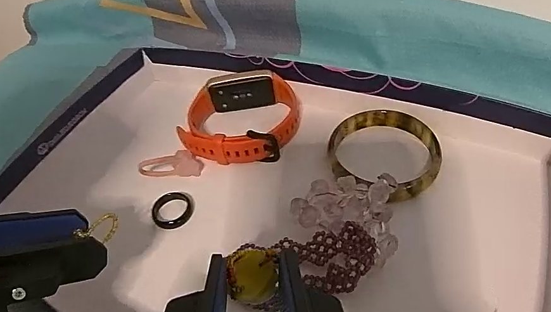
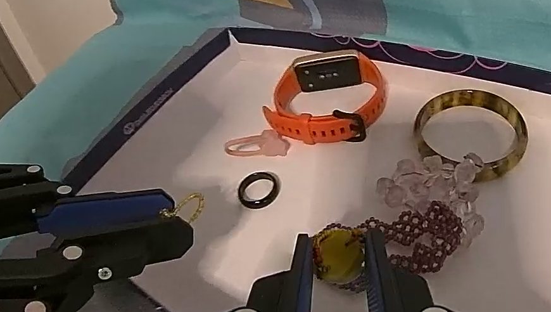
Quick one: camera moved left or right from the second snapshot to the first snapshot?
Right.

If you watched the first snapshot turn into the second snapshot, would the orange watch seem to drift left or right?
Right.

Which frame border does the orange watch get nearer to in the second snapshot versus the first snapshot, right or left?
Right.

